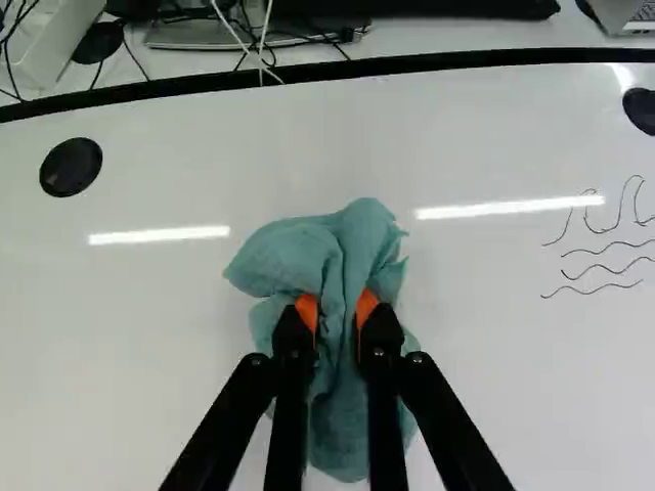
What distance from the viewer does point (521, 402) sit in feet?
0.822

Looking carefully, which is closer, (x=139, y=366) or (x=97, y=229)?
(x=139, y=366)

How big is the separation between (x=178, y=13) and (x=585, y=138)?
0.589 m

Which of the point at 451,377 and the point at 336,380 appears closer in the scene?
the point at 336,380

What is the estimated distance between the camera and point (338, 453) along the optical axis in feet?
0.472

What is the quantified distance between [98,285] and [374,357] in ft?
1.076

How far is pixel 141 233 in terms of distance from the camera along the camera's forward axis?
29.1 cm

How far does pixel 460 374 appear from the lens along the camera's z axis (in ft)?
0.842

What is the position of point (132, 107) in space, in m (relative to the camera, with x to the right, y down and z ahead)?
(-0.282, -0.203, 0.333)

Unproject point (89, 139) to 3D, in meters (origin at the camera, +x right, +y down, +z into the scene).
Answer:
(-0.331, -0.154, 0.320)

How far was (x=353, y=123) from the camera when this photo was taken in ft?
1.078

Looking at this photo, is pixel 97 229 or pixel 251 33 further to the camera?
pixel 251 33

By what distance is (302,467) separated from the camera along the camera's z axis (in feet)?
0.271

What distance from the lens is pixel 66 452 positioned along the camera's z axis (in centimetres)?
23.4

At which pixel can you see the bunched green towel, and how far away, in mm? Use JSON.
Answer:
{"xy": [352, 235], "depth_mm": 163}

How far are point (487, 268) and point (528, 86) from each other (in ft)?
0.936

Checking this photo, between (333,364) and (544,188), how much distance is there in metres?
0.347

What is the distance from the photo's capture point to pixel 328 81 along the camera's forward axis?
0.345m
